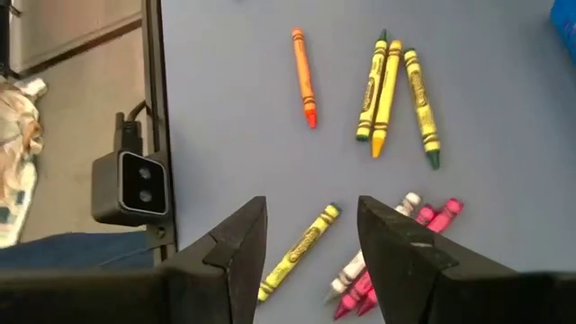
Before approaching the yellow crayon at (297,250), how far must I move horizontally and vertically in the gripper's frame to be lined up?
0.003 m left; 0.067 m down

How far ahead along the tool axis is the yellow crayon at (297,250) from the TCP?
0.063 m

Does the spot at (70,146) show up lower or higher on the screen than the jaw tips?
higher

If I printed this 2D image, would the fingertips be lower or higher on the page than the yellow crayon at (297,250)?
higher

